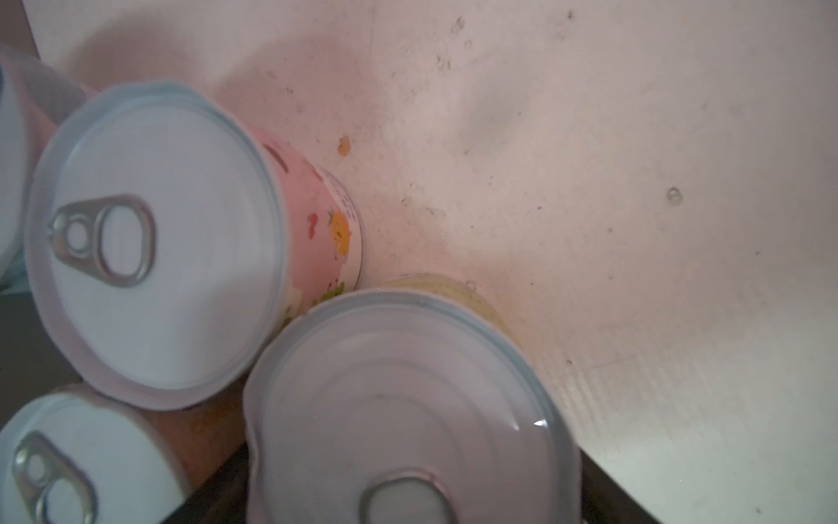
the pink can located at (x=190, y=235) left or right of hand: left
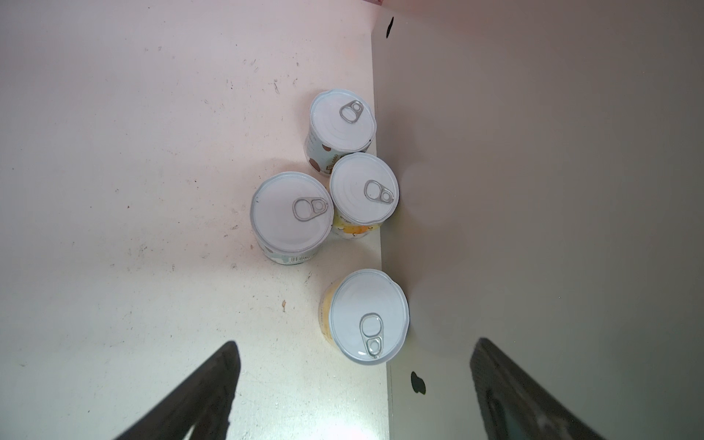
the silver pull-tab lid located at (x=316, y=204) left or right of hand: left
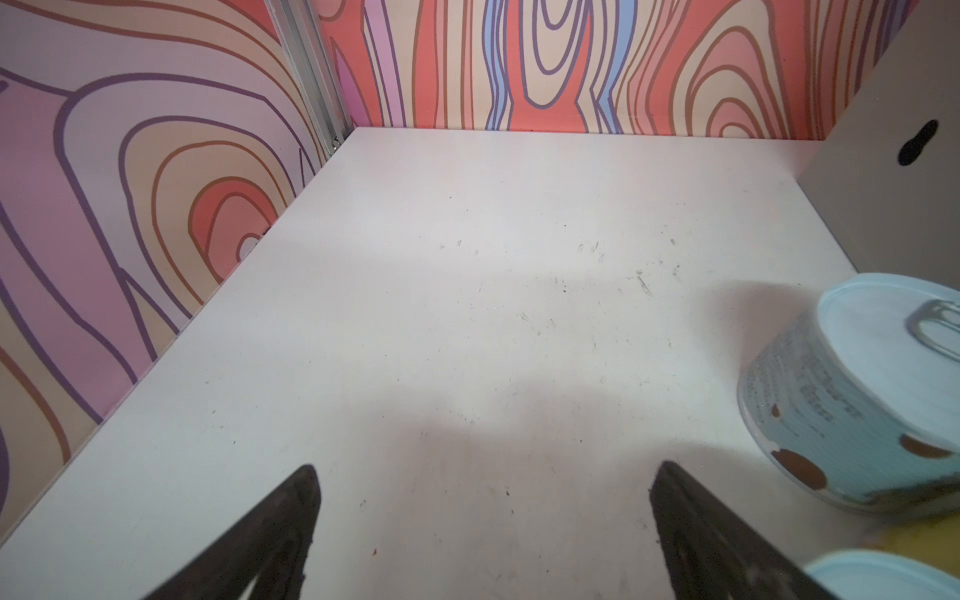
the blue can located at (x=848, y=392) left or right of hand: right
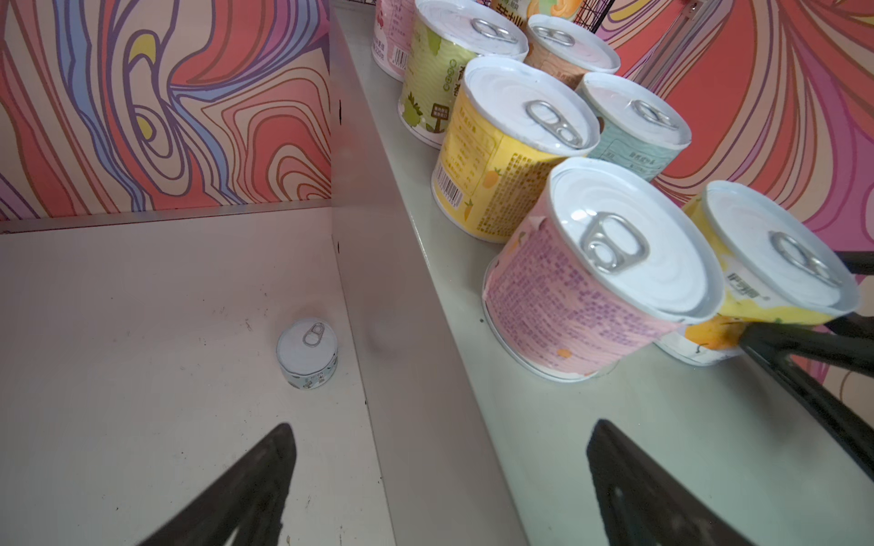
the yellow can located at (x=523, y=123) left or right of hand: right
